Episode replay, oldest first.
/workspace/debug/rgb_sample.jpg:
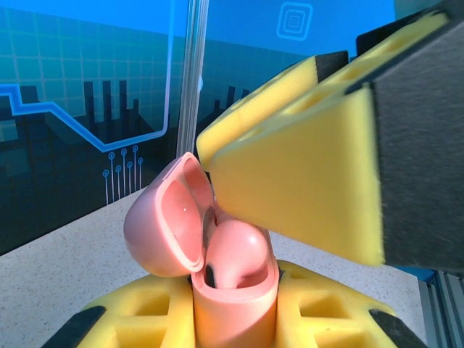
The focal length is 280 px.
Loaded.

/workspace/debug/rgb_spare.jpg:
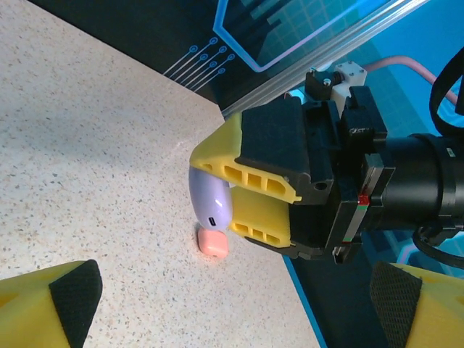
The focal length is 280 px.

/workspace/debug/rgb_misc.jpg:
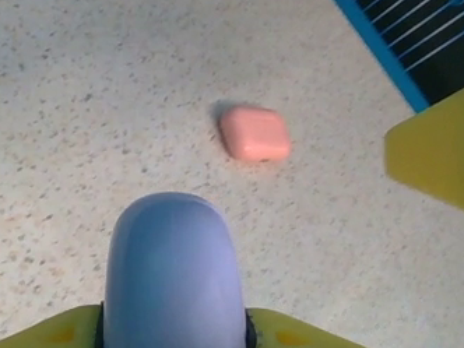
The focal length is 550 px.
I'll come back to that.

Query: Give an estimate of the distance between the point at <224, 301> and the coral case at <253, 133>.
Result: 338 mm.
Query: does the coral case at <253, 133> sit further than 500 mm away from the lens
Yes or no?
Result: No.
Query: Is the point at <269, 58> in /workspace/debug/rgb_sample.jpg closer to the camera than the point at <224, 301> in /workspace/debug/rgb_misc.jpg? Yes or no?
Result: No.
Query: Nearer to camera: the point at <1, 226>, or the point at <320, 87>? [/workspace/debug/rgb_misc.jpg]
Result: The point at <1, 226>.
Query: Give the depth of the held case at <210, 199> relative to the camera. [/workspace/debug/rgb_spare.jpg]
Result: 159 mm.
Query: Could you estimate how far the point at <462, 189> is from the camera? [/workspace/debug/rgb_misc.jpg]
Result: 145 mm.
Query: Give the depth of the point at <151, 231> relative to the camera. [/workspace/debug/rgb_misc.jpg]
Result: 80 mm.
